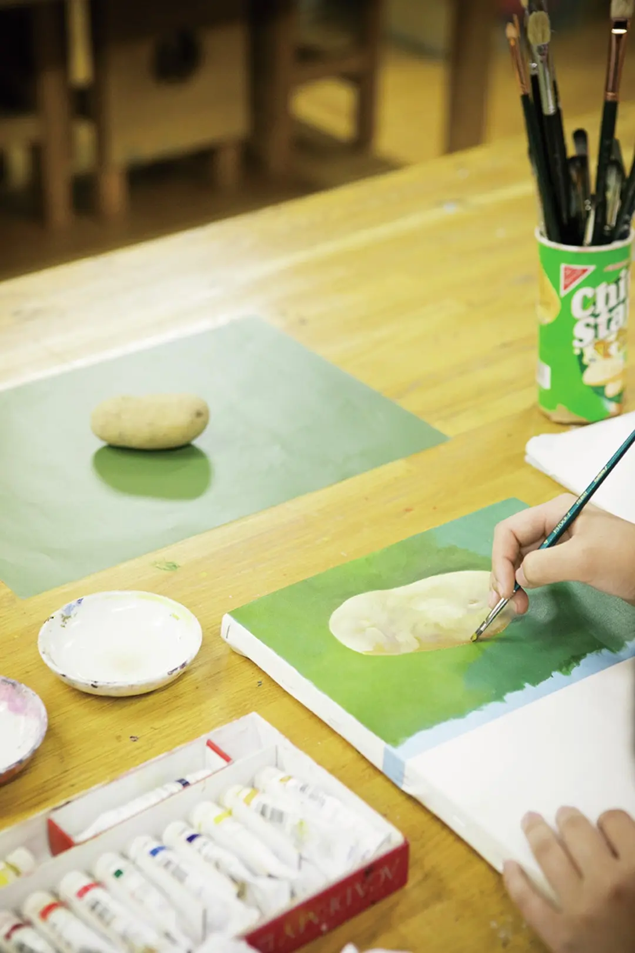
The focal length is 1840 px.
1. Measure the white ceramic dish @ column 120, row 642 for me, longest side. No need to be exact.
Around 104 mm long.
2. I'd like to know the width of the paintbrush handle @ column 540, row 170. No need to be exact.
I'd put it at 9 mm.
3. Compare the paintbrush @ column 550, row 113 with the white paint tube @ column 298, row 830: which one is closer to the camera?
The white paint tube, it seems.
